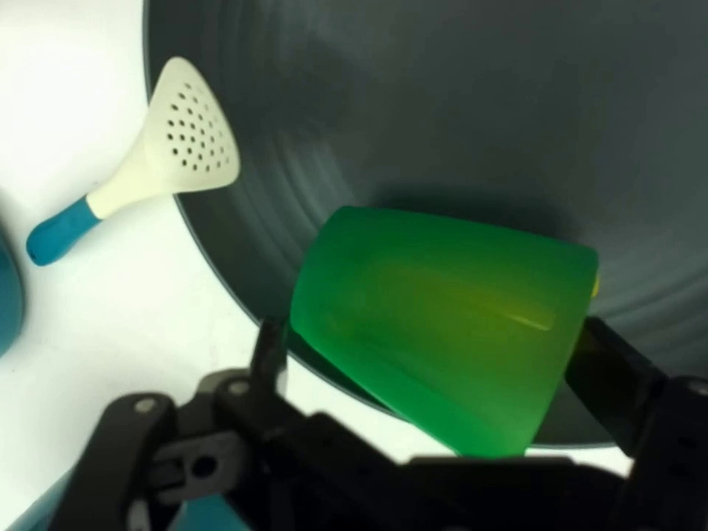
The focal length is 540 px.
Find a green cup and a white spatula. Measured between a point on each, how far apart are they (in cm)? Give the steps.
Green cup: pixel (441, 301), depth ≈ 15.5 cm
White spatula: pixel (182, 159), depth ≈ 17.7 cm
Difference across the image ≈ 9.2 cm
Depth difference = 17.7 - 15.5 = 2.2 cm
Straight-line distance = sqrt(difference across the image^2 + depth difference^2) = sqrt(9.2^2 + 2.2^2) = 9.5 cm
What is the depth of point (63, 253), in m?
0.245
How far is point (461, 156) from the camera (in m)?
0.202
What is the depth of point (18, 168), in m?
0.253
